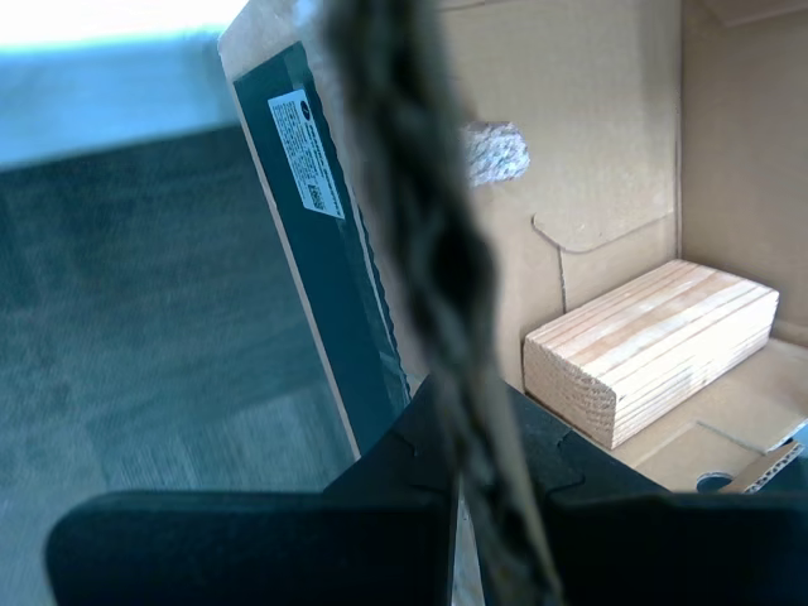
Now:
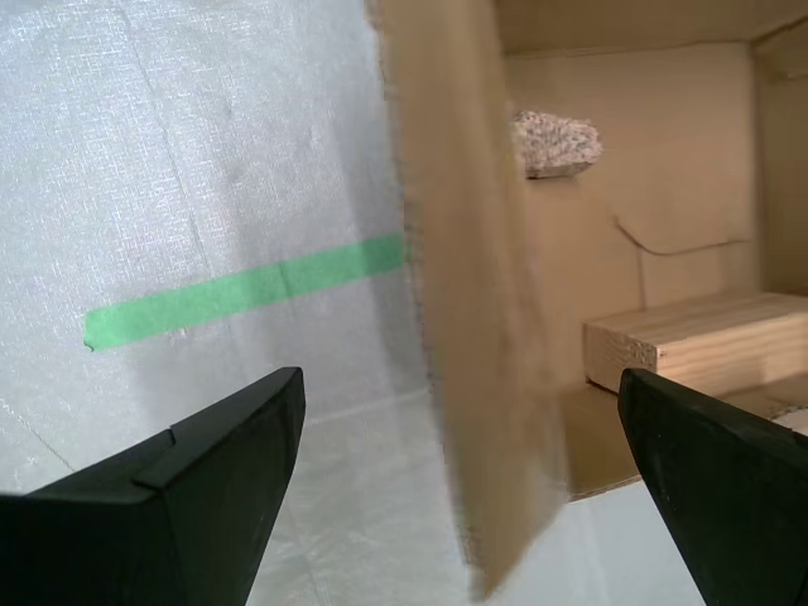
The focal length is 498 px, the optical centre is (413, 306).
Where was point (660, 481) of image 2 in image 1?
on the gripper
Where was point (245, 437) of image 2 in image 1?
on the gripper
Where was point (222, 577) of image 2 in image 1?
on the gripper
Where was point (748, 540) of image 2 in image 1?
on the gripper
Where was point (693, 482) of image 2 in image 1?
on the gripper
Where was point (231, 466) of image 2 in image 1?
on the gripper
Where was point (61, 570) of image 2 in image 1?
on the gripper
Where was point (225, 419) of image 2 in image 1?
on the gripper
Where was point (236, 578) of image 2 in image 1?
on the gripper
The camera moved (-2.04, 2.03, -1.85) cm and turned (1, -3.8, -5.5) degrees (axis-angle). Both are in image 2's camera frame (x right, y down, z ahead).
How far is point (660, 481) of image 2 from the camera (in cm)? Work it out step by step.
In image 1: it moves with the camera, so can't triangulate
Depth ~ 9.1 cm
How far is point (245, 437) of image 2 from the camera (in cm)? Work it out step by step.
In image 1: it moves with the camera, so can't triangulate
Depth ~ 7.7 cm
